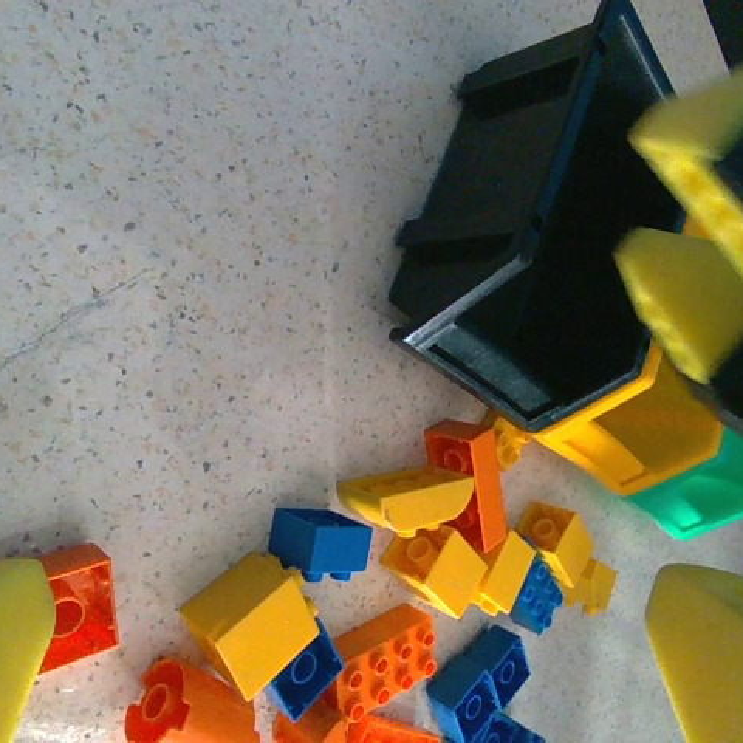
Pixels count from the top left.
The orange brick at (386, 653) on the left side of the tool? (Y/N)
N
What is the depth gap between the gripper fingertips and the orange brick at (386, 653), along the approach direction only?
Looks like 12.8 cm.
